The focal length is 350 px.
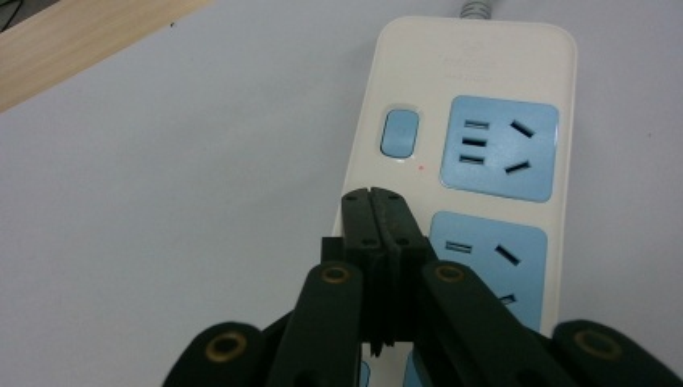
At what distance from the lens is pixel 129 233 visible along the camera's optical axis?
16.5 centimetres

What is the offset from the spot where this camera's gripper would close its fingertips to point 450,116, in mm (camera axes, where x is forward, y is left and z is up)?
(7, -28, 34)

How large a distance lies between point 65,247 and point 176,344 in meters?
0.078

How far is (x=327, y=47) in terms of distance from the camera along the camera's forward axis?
0.174 meters

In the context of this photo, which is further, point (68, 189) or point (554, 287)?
point (68, 189)

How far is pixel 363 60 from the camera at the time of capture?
16.8 cm

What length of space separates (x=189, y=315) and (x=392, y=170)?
106mm

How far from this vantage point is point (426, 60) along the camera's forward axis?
0.420 feet

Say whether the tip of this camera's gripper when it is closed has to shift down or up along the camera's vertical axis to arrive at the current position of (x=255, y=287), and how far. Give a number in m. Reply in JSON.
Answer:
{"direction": "down", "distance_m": 0.032}

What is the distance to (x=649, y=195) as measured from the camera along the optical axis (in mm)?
129

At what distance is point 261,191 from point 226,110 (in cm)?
4.8

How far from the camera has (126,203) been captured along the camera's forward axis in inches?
6.67

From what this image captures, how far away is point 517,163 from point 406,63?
53mm

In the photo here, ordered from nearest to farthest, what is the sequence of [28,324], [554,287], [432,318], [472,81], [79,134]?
1. [432,318]
2. [554,287]
3. [472,81]
4. [28,324]
5. [79,134]

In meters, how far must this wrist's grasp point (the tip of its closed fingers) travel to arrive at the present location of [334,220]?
0.037

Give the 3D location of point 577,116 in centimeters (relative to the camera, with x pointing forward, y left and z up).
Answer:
(14.2, -9.7, 3.2)

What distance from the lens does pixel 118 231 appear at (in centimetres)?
16.6

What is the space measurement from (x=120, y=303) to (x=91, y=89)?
0.403 ft

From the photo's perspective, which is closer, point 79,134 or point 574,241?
point 574,241

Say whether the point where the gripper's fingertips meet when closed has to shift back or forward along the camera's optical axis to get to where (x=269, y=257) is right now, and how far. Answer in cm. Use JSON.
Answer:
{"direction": "forward", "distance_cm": 3.6}

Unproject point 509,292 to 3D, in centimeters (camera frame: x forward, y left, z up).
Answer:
(10.2, -4.9, -2.9)

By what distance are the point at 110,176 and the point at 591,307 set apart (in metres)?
0.218

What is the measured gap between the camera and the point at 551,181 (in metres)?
0.108

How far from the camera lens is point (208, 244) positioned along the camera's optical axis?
15.6 cm

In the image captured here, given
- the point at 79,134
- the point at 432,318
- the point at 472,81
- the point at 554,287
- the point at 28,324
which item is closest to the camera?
the point at 432,318

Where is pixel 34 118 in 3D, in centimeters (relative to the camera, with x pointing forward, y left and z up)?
(19.7, 17.4, 4.3)

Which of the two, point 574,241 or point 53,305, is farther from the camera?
point 53,305
